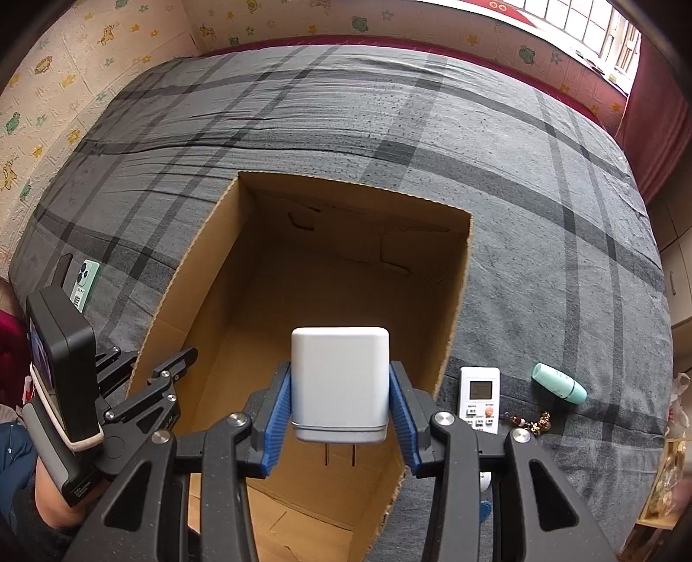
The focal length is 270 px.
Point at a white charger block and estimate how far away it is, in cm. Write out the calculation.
Location: (340, 367)
Edge pixels: (291, 385), (389, 385)
Apparent size = 389 - 291 = 98 px
Actual size ≈ 4.0 cm
Distance = focal length × actual size / apparent size = 270 × 4.0 / 98 = 11.0 cm
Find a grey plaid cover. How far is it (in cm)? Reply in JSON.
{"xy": [565, 289], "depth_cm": 26.3}
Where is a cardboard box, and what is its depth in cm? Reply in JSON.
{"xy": [286, 252], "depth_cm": 30.9}
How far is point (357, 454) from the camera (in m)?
0.225
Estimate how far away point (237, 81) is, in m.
0.516
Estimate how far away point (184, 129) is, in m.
0.462
